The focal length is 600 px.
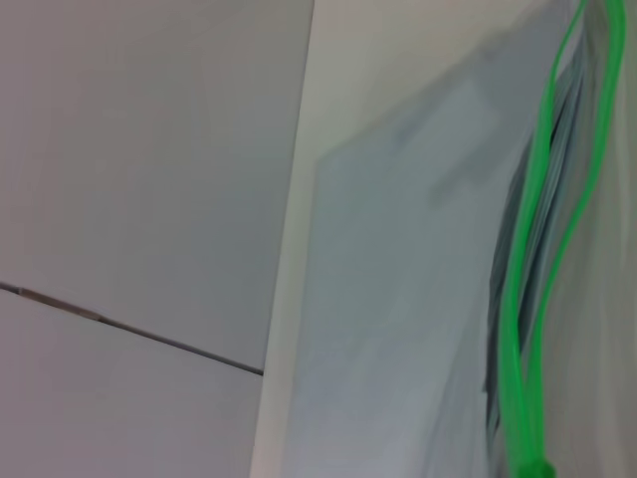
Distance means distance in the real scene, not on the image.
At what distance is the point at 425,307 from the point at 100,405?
0.642 feet

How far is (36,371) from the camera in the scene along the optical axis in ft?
1.112

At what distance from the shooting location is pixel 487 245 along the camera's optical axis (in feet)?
1.024

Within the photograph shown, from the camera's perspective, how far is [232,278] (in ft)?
1.455

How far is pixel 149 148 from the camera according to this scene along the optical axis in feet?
1.425

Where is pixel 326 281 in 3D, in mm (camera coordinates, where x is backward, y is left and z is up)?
(-418, -10, -27)

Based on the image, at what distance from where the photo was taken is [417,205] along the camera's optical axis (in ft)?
1.213

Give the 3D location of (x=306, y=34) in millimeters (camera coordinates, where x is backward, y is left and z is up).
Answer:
(-606, 6, 206)

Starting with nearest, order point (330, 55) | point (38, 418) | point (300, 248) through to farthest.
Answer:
point (38, 418), point (300, 248), point (330, 55)

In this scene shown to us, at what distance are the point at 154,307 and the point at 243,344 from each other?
7.1cm

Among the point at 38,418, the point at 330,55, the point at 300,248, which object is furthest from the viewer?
the point at 330,55

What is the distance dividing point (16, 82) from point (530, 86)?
12.22 inches

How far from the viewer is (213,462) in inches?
15.32

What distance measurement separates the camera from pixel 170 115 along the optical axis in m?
0.457

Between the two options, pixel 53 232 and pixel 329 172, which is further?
pixel 329 172

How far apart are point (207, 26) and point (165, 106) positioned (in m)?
0.102

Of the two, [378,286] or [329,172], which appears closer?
[378,286]

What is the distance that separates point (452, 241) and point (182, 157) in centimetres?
21.8

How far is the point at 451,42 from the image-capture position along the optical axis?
1.342 feet

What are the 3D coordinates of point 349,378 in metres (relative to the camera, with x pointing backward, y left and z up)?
(-0.359, -0.022, -0.081)

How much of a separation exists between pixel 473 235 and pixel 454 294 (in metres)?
0.033

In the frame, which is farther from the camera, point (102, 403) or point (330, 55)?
point (330, 55)

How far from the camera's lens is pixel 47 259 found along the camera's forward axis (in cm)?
36.2
